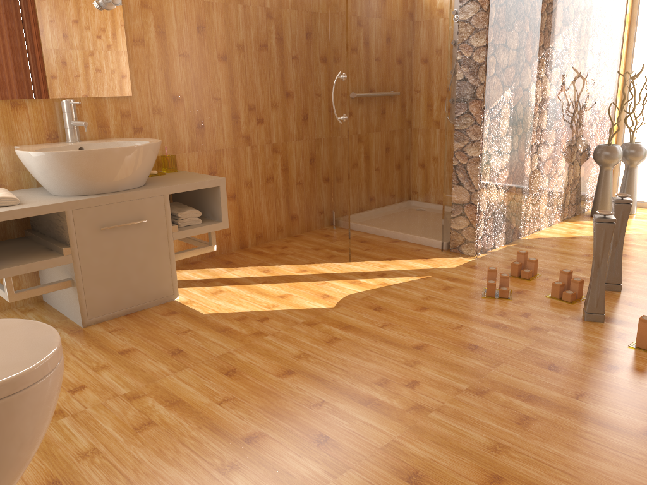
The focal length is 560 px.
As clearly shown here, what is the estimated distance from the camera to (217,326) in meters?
2.47

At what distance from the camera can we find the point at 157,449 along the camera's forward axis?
5.35 ft

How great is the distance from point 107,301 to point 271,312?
0.74 m

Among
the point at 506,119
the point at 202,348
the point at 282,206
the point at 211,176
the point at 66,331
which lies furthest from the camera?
the point at 282,206

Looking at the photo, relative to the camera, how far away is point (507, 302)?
266 cm

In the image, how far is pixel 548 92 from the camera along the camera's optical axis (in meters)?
3.58

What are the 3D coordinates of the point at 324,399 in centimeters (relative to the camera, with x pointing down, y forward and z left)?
(52, 187, 0)

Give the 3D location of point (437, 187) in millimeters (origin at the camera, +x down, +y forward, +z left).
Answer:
(-451, 4622, -941)

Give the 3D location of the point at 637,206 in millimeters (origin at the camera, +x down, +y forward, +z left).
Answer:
(-297, 4577, -2563)

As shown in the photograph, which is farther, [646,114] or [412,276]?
[646,114]

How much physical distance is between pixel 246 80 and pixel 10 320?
8.14 feet

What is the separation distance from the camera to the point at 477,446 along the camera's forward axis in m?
1.61

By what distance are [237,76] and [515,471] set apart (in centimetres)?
271

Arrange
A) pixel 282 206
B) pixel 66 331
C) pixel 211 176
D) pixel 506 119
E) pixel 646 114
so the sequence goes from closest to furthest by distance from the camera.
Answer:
1. pixel 66 331
2. pixel 211 176
3. pixel 506 119
4. pixel 282 206
5. pixel 646 114

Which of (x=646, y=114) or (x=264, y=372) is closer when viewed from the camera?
(x=264, y=372)

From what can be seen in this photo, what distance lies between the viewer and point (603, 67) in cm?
414

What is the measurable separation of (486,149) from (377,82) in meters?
1.41

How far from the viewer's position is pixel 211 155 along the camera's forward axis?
3373 millimetres

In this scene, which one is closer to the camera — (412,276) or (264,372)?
(264,372)

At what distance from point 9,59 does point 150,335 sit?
141cm

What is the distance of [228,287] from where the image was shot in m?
2.95

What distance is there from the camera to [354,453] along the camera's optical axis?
1596 mm

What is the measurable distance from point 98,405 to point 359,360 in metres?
0.93
